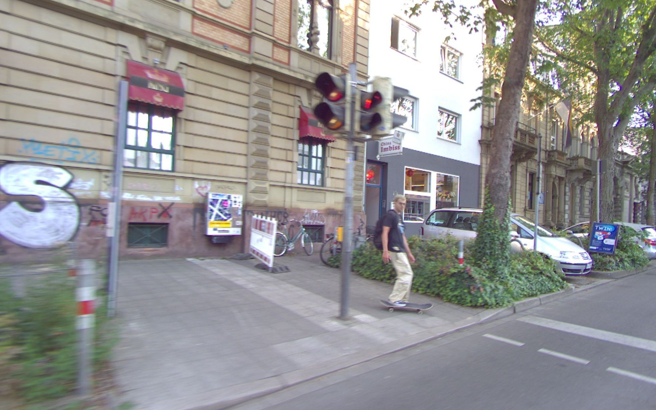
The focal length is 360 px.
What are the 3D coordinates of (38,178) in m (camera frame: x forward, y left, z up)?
(7.15, 5.76, 0.51)

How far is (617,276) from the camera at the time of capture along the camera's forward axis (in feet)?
34.0

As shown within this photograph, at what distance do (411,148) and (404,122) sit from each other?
33.8 ft

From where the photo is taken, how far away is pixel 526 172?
2339cm

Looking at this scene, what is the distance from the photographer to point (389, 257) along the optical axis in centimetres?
556

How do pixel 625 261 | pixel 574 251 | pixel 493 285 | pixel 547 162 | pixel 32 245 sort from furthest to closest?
pixel 547 162
pixel 625 261
pixel 574 251
pixel 32 245
pixel 493 285

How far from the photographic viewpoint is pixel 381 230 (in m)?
5.62

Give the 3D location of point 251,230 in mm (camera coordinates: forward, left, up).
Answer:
(9500, 2017, -656)

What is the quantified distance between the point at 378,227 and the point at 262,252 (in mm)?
3555

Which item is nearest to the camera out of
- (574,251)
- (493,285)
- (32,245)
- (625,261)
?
(493,285)

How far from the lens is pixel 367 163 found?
15.3 meters

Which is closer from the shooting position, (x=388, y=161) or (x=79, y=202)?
(x=79, y=202)

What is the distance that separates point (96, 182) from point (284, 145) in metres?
4.98

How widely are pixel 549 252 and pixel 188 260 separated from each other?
871 cm

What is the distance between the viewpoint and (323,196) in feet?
38.8

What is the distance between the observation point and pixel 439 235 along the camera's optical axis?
10672 mm

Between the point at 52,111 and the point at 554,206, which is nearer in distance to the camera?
the point at 52,111

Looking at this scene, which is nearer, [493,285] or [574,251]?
[493,285]

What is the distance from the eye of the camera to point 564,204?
26.0 m

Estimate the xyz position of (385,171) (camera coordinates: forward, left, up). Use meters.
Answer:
(14.01, -2.21, 1.24)

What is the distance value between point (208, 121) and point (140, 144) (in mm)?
1769

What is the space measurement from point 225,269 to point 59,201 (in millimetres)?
3579

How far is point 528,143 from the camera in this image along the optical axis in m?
19.4
